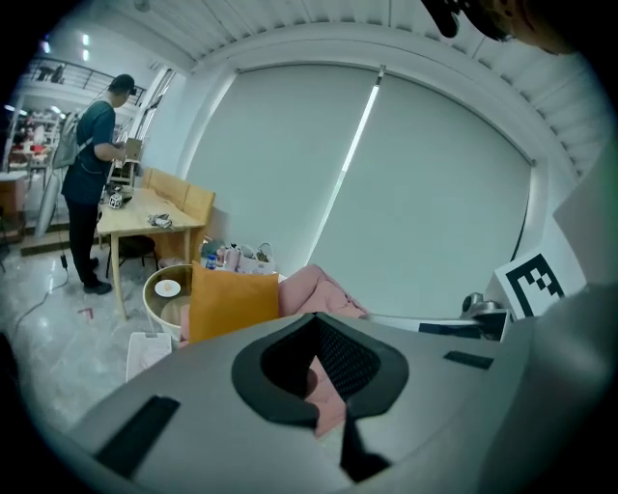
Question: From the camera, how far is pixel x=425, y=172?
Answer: 780 mm

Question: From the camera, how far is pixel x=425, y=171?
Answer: 779 mm

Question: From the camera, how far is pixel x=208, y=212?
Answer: 1082 mm

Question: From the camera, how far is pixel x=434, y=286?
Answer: 842 mm

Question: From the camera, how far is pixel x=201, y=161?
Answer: 1271 mm

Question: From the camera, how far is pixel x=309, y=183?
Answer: 1078 mm

